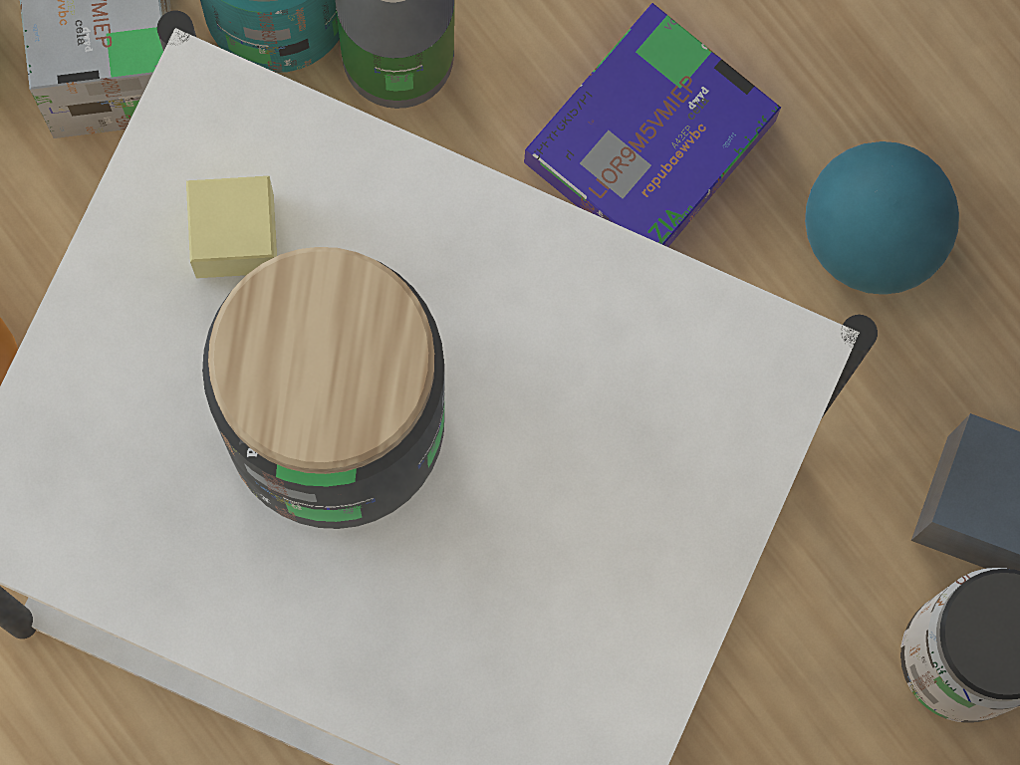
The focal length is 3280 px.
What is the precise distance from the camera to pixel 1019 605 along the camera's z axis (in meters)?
1.418

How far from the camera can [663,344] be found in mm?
1252

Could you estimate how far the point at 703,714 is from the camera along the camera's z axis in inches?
59.93

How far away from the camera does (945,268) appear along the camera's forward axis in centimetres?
156.1

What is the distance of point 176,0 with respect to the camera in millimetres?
1576

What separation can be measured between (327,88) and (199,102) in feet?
1.013

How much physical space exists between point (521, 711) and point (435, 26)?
1.218ft

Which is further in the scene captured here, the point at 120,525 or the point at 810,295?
the point at 810,295

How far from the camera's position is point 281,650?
1229 millimetres

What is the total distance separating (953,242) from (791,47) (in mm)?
133

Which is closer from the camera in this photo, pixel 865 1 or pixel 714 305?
pixel 714 305

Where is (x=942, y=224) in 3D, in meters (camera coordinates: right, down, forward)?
(0.198, -0.072, 1.503)

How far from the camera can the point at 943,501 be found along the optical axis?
1473 mm

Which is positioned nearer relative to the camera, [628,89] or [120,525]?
[120,525]

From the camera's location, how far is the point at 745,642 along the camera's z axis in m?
1.528

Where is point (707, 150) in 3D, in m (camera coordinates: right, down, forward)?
(0.093, -0.109, 1.540)

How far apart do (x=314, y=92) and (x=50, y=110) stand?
281 millimetres
